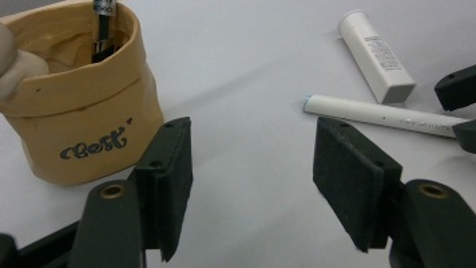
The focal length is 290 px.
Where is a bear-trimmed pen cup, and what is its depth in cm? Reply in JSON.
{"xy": [83, 114], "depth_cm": 13.5}
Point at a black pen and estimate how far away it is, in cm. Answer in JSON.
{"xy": [104, 48], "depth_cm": 16.2}
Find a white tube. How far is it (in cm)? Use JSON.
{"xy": [375, 114], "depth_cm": 18.8}
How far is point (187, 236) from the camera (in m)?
0.15
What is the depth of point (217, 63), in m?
0.25
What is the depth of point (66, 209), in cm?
16.3
